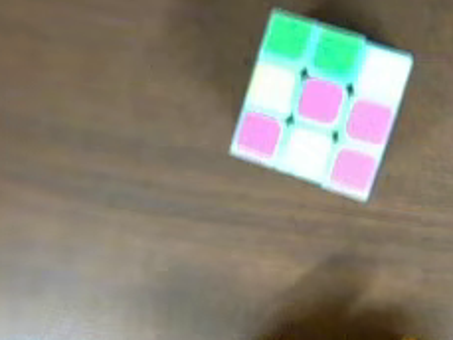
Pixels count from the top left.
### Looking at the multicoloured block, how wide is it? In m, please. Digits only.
0.055

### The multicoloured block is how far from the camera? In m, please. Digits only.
0.240

